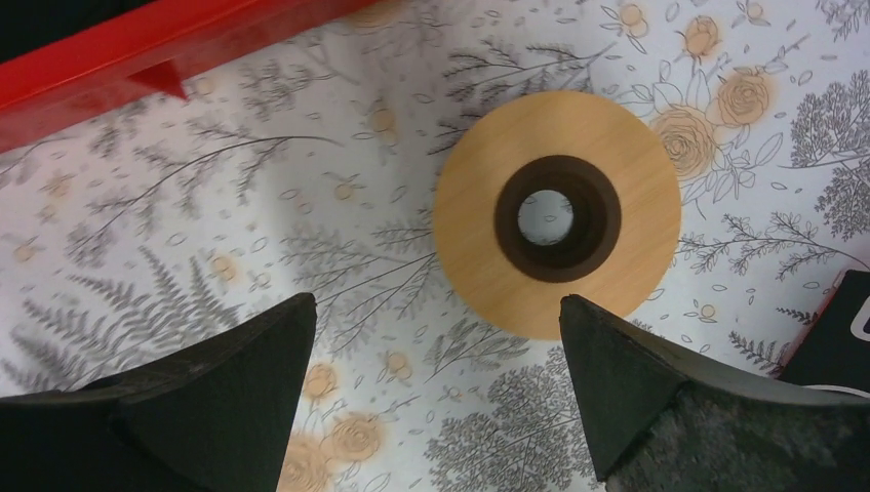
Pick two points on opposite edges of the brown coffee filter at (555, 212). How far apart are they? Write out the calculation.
Physical size ≈ 11.8 cm
Opposite edges: (438, 253), (674, 171)
Size in the image = sqrt((674 - 438)^2 + (253 - 171)^2) = 250 px
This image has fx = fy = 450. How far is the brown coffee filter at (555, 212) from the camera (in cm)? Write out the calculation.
Distance = focal length * physical size / size in the image = 450 * 11.8 / 250 = 21.2 cm
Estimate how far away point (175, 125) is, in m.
0.23
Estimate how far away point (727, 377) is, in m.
0.08
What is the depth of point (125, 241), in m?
0.24
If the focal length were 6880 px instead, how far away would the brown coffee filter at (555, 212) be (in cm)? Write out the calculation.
Distance = focal length * physical size / size in the image = 6880 * 11.8 / 250 = 324.7 cm
